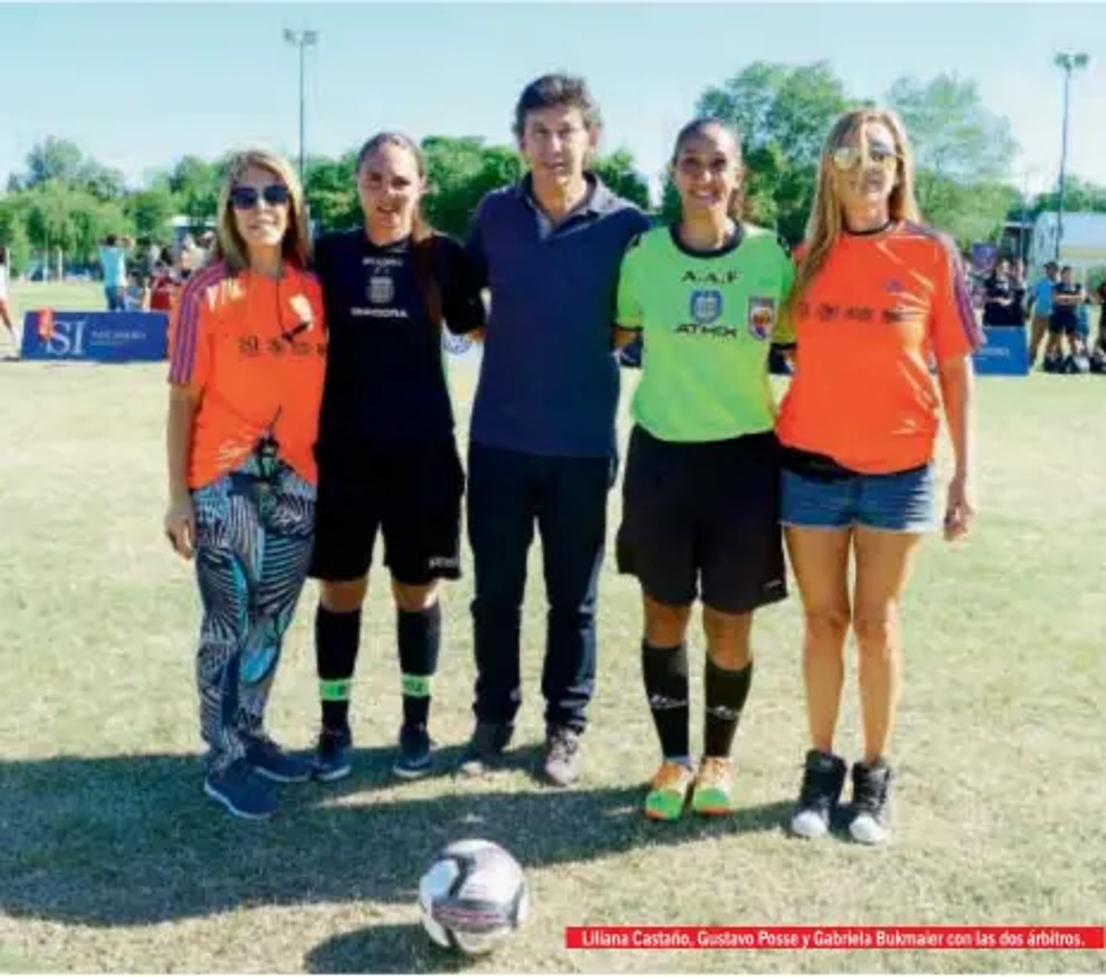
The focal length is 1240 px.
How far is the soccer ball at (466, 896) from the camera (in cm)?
319.3
